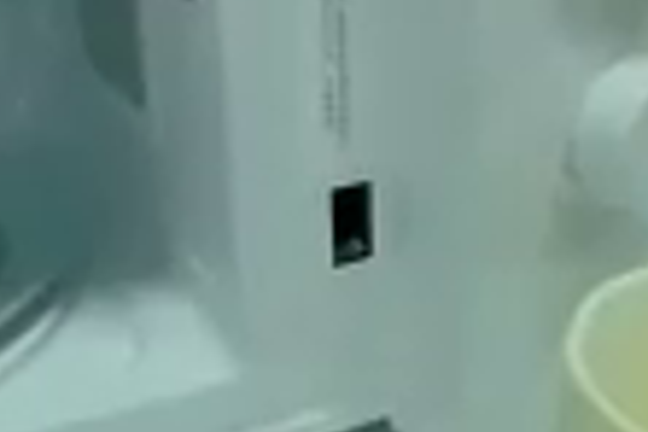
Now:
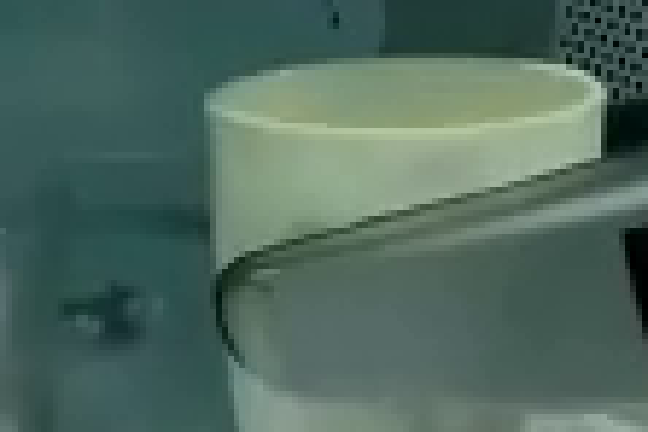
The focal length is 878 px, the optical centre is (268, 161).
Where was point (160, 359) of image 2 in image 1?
out of view
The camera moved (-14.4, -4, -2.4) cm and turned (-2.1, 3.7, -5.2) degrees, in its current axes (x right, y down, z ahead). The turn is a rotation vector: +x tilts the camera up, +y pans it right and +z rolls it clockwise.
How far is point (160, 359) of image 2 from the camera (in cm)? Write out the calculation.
In image 1: out of view, so can't triangulate
Depth ≈ 28.8 cm
